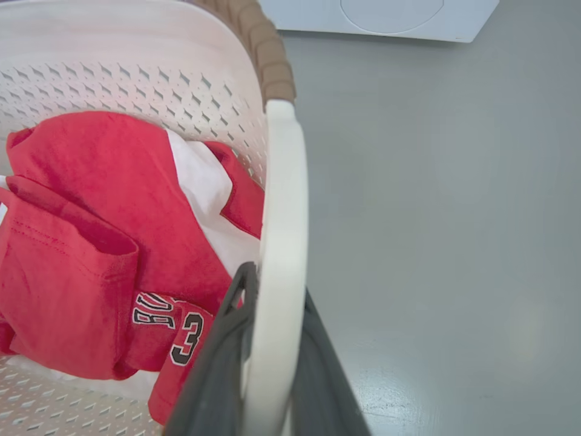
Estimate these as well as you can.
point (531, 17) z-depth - 27.2 cm.
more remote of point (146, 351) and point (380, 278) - Point (380, 278).
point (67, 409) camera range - 15.9 cm.
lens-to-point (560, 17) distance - 26.8 cm.
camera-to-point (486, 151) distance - 25.1 cm.
